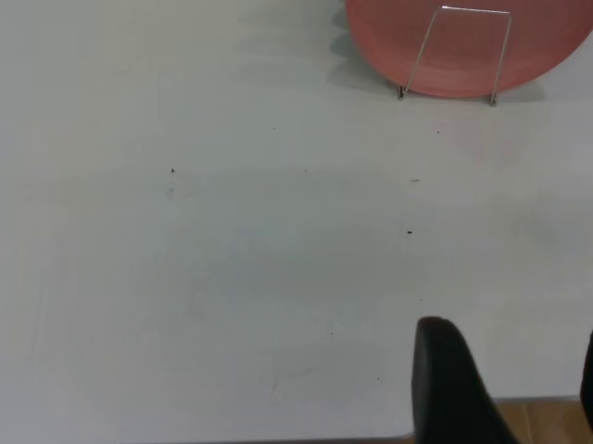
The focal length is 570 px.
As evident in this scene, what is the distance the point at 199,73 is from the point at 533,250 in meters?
0.342

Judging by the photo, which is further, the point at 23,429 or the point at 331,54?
the point at 331,54

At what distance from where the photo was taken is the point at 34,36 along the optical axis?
0.572 metres

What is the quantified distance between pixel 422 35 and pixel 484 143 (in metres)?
0.111

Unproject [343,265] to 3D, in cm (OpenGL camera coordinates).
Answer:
(3.3, -3.0, -45.9)

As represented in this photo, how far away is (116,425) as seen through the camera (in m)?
0.409

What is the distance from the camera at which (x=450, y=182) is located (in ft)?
1.609

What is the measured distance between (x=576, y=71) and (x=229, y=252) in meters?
0.366

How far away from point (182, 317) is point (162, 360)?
0.115 feet

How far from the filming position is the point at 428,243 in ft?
1.528

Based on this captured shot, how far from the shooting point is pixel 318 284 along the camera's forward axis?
453 mm

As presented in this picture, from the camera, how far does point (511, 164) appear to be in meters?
0.497

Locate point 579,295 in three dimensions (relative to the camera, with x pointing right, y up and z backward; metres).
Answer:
(0.214, -0.052, -0.444)

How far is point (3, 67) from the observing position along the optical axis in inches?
21.88

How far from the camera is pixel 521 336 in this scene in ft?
1.416

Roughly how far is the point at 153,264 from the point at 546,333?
1.020 ft

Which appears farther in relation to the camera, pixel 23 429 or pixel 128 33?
pixel 128 33

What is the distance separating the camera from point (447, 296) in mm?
446

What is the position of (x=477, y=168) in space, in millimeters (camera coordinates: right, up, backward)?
(152, 52, -496)

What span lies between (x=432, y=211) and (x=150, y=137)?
259 mm
